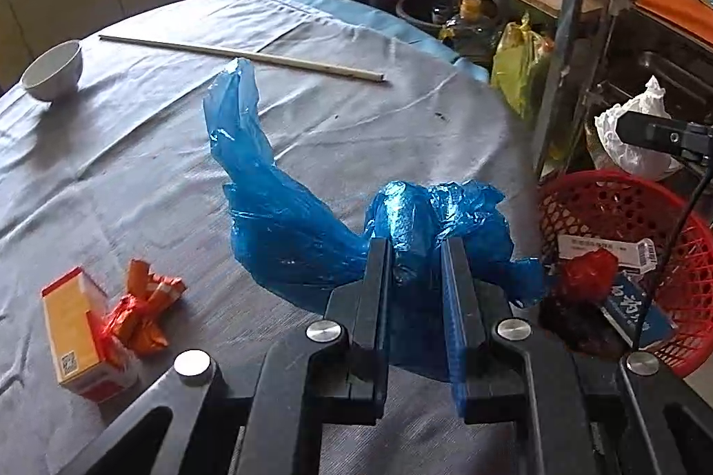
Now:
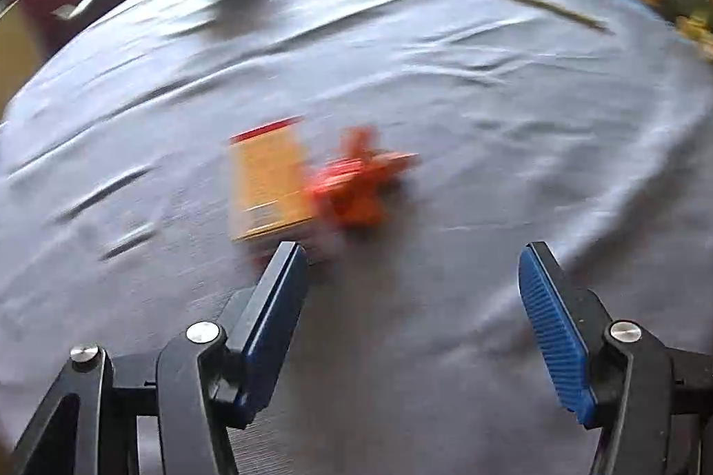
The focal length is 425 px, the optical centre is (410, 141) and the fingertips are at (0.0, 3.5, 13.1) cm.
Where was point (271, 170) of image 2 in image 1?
[70, 320]
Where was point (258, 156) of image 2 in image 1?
[59, 307]
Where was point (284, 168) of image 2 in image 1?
[79, 317]
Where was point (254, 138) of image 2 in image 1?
[55, 289]
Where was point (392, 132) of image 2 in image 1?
[174, 252]
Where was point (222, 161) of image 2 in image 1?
[43, 310]
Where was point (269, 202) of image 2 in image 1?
[73, 349]
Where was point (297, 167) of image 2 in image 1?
[88, 314]
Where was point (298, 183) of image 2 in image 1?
[92, 328]
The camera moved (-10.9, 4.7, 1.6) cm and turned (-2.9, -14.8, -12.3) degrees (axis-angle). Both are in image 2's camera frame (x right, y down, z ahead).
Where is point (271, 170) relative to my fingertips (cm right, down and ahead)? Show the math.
Same point in image 1: (70, 320)
Lens distortion: too large to triangulate
Depth: about 24.3 cm
Right of the camera: about -8.3 cm
Down from the camera: about 1.7 cm
Offset = (right, down, depth) - fingertips = (-8.3, 1.7, 24.3) - (0.0, 3.5, 13.1) = (-8.3, -1.8, 11.2) cm
Between the fingers? no
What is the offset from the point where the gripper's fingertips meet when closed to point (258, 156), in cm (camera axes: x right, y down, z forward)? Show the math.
Same point in image 1: (59, 307)
Lens distortion: too large to triangulate
Depth: about 25.1 cm
Right of the camera: about -9.4 cm
Down from the camera: about 0.9 cm
Offset = (right, down, depth) - fingertips = (-9.4, 0.9, 25.1) - (0.0, 3.5, 13.1) = (-9.4, -2.6, 12.0) cm
Between the fingers? no
